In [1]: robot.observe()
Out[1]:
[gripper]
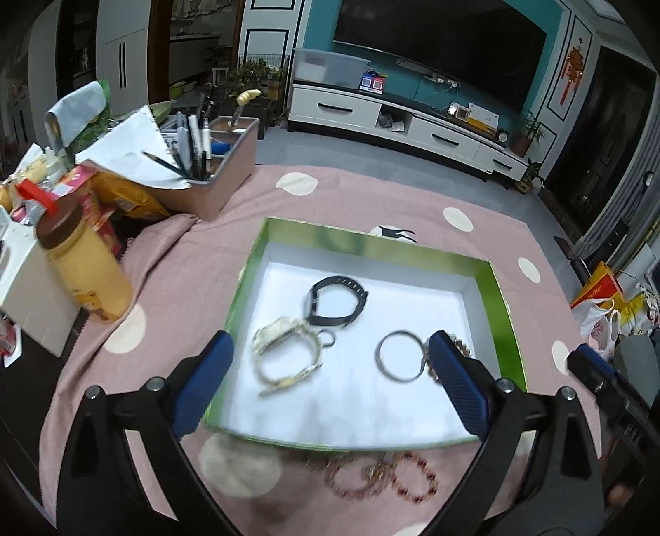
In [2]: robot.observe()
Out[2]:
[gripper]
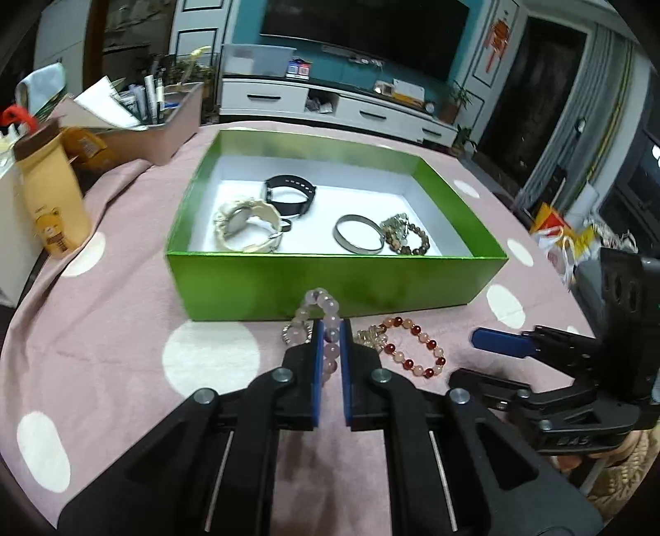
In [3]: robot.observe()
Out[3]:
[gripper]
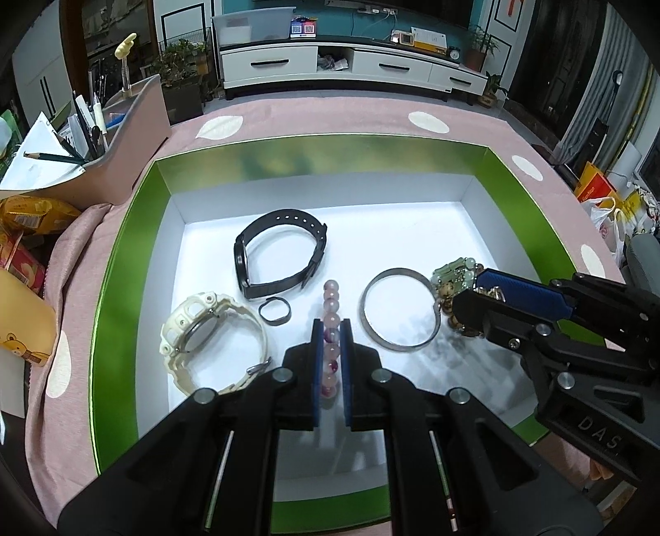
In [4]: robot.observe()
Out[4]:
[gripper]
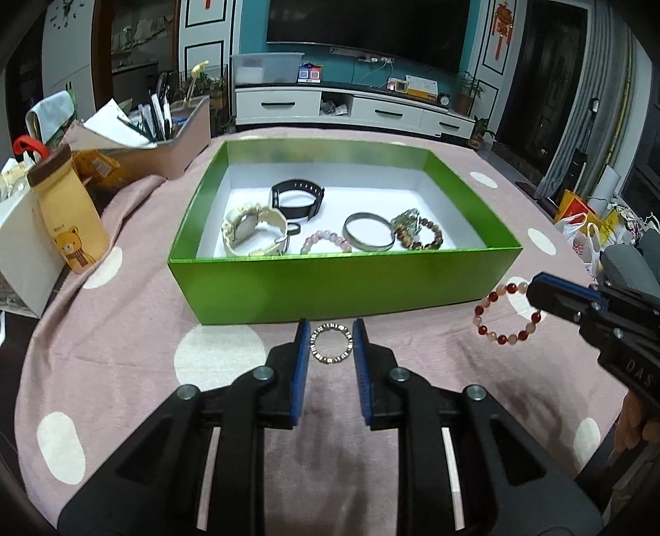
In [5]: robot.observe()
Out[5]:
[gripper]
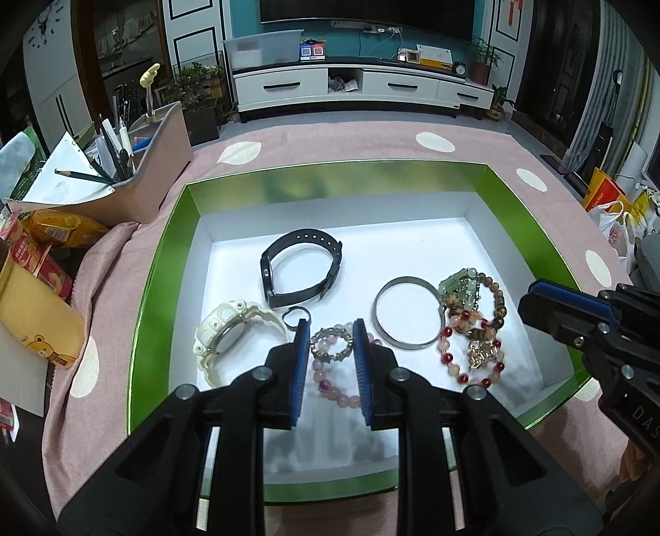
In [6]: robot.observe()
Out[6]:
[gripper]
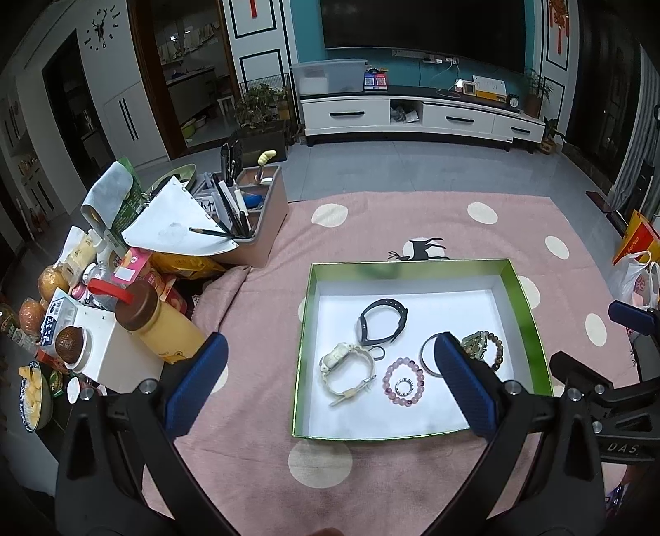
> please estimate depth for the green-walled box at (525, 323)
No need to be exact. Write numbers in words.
Twenty-four centimetres
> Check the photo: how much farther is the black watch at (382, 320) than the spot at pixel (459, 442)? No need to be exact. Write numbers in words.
Twelve centimetres
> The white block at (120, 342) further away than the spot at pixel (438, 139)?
No
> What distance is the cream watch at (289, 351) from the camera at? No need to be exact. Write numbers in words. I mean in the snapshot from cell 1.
Twenty-four centimetres
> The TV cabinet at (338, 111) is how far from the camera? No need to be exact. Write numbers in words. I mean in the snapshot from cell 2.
One hundred sixty-four centimetres
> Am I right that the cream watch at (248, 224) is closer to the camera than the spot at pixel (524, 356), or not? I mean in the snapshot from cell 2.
No
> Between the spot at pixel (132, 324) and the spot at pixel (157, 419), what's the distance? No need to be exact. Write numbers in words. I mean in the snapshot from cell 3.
Six centimetres
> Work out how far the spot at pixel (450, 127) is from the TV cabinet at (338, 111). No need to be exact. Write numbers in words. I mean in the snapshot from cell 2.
One hundred eight centimetres
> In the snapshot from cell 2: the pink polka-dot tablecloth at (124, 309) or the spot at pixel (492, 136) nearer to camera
The pink polka-dot tablecloth at (124, 309)
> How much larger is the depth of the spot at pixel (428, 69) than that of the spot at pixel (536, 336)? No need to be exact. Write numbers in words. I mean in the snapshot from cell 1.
One hundred nine centimetres
